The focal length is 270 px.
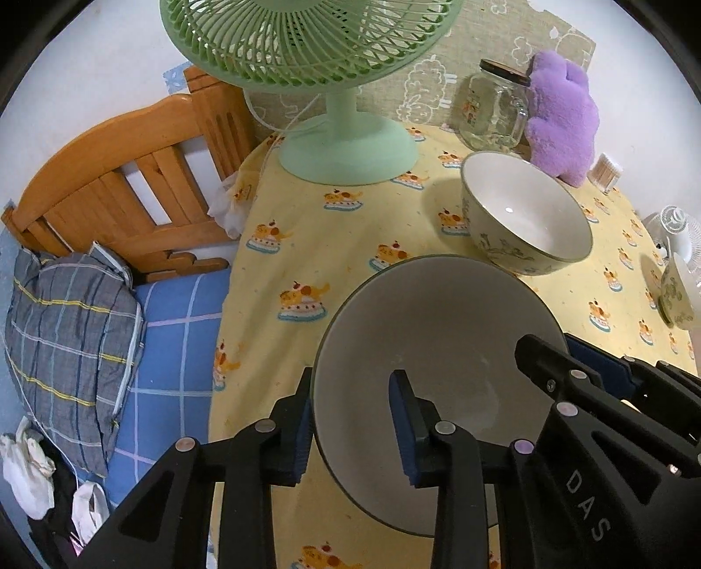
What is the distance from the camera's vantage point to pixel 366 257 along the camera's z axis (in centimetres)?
21.6

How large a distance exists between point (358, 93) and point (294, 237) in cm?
27.3

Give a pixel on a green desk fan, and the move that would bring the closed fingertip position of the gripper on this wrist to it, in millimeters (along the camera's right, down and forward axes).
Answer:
[345,145], offset (-9, -217, 137)

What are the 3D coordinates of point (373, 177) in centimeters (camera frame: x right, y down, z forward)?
(2.1, -13.6, 26.1)

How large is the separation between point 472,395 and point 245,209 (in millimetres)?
373

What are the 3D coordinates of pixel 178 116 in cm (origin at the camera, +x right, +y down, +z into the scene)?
(-26.1, -28.3, 26.2)

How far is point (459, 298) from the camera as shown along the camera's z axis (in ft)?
0.439

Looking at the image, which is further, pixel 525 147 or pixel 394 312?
pixel 525 147

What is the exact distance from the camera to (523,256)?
0.154 meters

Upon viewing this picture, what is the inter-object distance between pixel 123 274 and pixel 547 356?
80.1 centimetres

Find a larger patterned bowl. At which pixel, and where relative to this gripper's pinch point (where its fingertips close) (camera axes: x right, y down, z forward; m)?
(526, 219), offset (0.165, -0.118, 0.080)

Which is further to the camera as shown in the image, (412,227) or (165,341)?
(165,341)

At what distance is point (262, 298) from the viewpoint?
196mm

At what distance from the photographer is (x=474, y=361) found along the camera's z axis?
0.141 meters

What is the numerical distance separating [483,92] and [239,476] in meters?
0.413

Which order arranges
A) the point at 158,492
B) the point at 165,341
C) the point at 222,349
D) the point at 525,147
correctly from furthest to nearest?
the point at 165,341, the point at 525,147, the point at 222,349, the point at 158,492

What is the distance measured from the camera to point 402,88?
0.974ft

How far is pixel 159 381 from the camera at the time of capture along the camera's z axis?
0.441m

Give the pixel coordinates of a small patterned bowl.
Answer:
[676,293]

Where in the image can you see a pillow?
[75, 333]

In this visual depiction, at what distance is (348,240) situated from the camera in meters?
0.224
